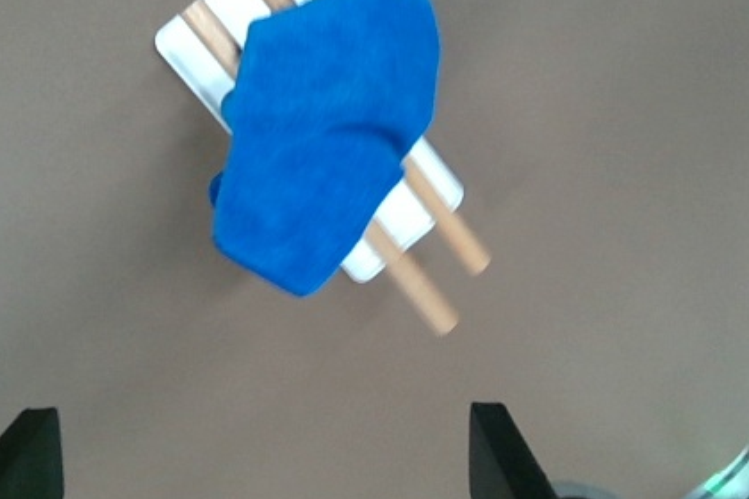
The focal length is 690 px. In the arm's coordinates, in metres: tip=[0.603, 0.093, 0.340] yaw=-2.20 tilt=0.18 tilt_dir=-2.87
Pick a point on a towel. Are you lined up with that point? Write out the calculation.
Towel: pixel (325, 139)
Going straight down, the gripper lands at: (239, 228)
Error right in the picture ≈ 0.044 m
Error up in the picture ≈ 0.035 m
Picture right, in the arm's axes = (cos(yaw), sin(yaw)) = (cos(-2.20), sin(-2.20)) = (-0.589, -0.808)
Picture up, in the arm's axes = (-sin(yaw), cos(yaw)) = (0.808, -0.589)
Move = error right · picture right + error up · picture up = 0.044 · (-0.589, -0.808) + 0.035 · (0.808, -0.589) = (0.002, -0.056) m
New position = tip + move = (0.603, 0.093) + (0.002, -0.056) = (0.605, 0.037) m
Distance to move = √(0.002² + (-0.056)²) = 0.056 m
Lined up (within 0.02 m)? 0.056 ≥ 0.02, so no
